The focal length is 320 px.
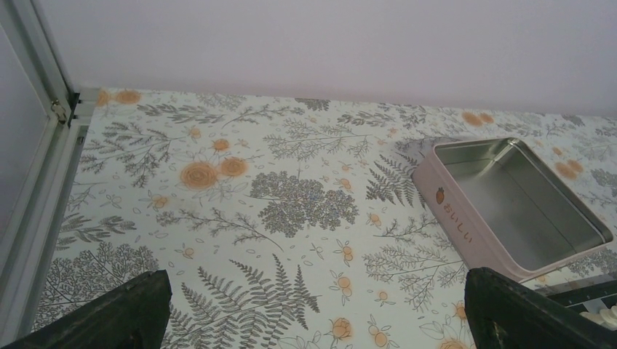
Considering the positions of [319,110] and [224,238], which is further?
[319,110]

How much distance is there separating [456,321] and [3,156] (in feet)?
1.616

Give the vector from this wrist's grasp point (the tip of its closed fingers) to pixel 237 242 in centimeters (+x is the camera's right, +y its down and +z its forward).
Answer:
(-7.5, 3.5, 22.3)

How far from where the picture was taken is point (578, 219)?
0.413m

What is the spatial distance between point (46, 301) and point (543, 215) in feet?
1.920

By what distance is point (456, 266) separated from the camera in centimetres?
36.5

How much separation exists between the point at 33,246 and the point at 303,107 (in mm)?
355

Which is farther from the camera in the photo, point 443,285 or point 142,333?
point 443,285

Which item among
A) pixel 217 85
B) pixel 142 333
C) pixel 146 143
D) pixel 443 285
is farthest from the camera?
pixel 217 85

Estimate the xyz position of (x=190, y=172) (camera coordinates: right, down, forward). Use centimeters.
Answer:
(-13.6, -0.1, 35.7)

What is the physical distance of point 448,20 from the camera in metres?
0.454

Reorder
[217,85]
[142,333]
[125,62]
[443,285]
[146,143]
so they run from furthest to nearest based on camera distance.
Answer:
[217,85]
[125,62]
[146,143]
[443,285]
[142,333]

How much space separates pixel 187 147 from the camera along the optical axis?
0.380 metres

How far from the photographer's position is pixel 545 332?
0.063 metres

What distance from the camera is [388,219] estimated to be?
15.16 inches

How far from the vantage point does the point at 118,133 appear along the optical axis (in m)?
0.368

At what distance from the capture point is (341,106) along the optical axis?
0.509 metres

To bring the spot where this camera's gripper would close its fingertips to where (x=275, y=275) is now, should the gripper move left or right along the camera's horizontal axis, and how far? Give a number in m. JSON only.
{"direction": "left", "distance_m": 0.035}

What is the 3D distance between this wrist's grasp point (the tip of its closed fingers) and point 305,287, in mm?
224

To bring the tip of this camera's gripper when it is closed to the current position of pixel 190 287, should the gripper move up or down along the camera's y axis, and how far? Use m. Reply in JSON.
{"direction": "down", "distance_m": 0.068}

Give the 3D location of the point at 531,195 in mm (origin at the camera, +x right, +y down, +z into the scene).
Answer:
(330, 33, 465)

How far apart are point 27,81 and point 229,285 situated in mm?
335

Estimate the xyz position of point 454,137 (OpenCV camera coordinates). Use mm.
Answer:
(245, -62, 532)

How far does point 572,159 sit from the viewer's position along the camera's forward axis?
57.9 cm

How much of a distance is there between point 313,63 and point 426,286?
1.094 ft

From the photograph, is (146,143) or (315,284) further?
(146,143)

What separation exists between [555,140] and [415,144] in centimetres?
33.5
